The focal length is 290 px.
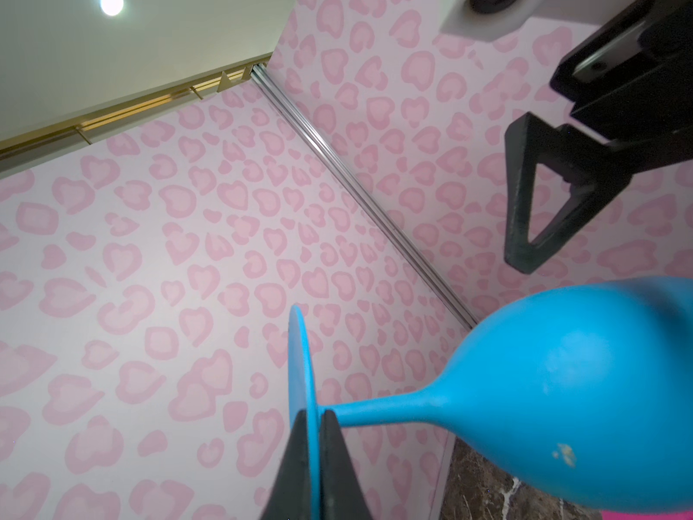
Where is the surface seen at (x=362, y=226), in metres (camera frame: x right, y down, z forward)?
(0.040, -0.088, 0.833)

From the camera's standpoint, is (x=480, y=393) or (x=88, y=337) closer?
(x=480, y=393)

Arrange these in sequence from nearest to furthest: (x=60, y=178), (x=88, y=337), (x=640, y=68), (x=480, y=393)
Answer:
(x=480, y=393) < (x=640, y=68) < (x=88, y=337) < (x=60, y=178)

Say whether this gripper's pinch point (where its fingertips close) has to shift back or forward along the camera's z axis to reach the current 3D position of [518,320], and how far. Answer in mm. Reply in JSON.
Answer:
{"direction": "forward", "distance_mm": 23}

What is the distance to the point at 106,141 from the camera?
507mm

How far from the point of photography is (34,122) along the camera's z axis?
1.527 meters

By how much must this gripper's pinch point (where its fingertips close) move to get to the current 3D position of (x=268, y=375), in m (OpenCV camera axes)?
(-0.137, 0.151, 0.438)

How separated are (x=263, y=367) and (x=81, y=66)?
83.72 inches

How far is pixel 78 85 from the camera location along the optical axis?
159.1 centimetres

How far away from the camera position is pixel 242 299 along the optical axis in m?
0.557

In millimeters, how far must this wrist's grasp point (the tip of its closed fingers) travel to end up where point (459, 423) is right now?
56

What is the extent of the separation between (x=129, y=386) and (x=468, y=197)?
78.3cm

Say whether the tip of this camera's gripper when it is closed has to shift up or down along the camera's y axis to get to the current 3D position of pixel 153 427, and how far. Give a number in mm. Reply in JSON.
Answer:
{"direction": "down", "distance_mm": 182}

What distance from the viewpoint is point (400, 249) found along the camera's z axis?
2.882 ft

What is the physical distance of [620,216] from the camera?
65.1 cm

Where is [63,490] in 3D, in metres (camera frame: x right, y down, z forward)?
(-0.355, 0.272, 0.326)

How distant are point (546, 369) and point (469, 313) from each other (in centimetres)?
88.9

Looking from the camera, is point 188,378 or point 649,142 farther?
point 188,378

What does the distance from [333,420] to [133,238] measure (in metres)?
0.548

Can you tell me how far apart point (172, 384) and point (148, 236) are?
24.7 cm

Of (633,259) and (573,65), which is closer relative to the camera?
(573,65)

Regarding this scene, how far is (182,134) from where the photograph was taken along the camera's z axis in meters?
0.605

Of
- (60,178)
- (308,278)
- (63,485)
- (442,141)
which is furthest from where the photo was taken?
(442,141)

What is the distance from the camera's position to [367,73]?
689mm

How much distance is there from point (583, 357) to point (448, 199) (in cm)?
72.1

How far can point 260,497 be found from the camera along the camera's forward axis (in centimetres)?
45.3

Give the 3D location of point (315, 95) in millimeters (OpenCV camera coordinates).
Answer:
(-86, -407, 766)
